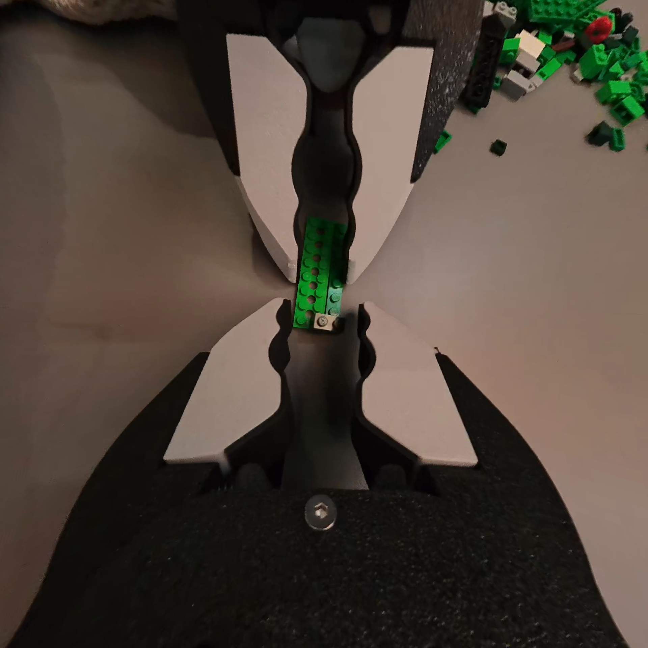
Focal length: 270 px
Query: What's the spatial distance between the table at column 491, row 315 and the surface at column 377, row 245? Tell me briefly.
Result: approx 8.7 cm
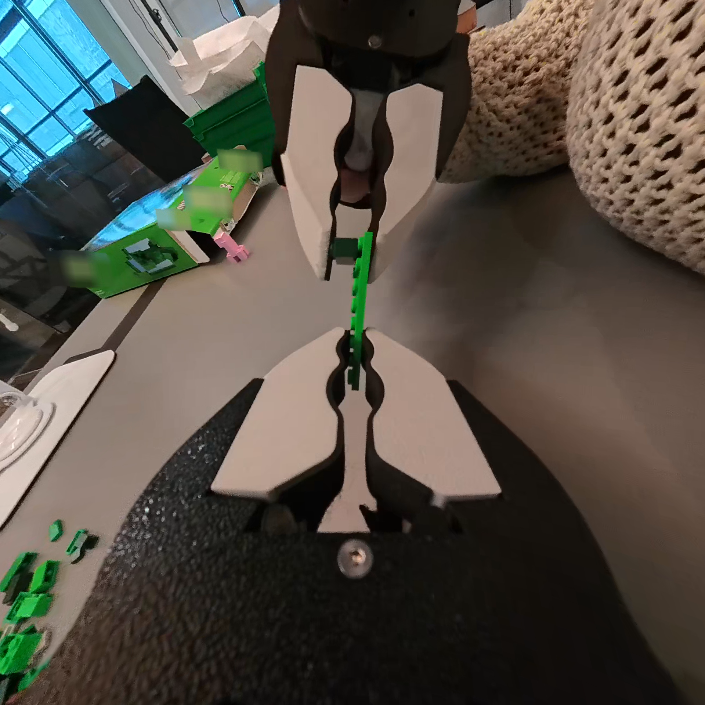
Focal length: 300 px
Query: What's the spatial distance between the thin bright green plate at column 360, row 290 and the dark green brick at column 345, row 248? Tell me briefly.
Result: approx 2.0 cm
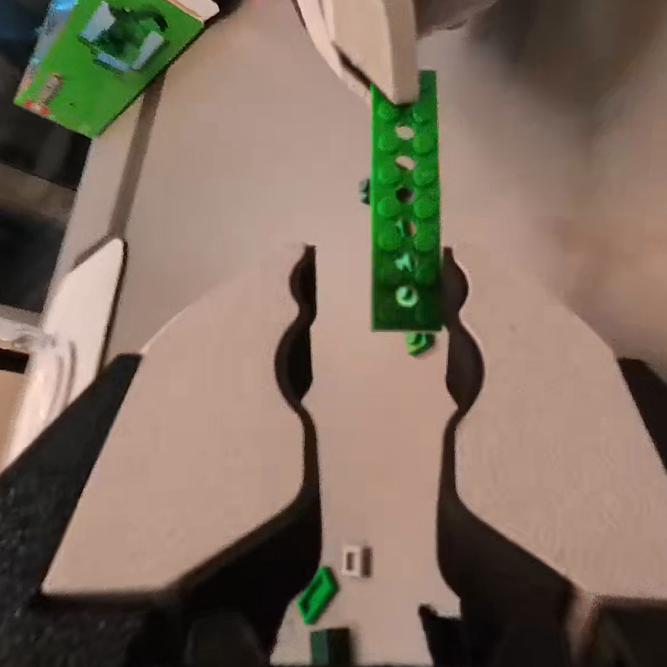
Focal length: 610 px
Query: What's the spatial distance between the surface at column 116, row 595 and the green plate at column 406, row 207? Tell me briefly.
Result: approx 9.9 cm
